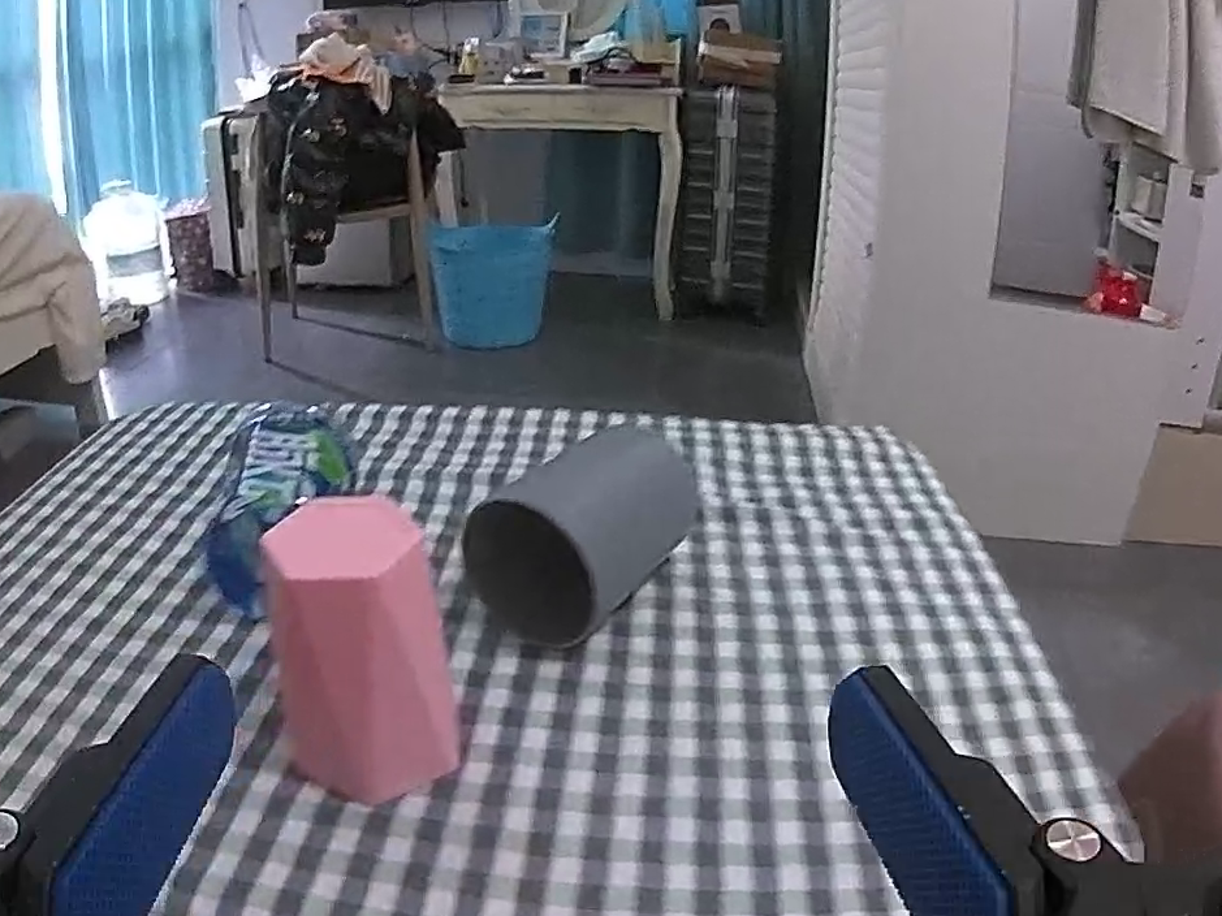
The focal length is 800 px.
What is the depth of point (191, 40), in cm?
288.3
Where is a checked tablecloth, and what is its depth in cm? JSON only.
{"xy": [666, 808], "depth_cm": 25.9}
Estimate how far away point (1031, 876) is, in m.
0.061
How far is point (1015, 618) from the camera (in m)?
0.342
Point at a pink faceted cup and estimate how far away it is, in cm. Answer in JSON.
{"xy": [361, 646], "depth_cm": 23.6}
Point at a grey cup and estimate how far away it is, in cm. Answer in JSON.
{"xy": [582, 538], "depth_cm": 31.0}
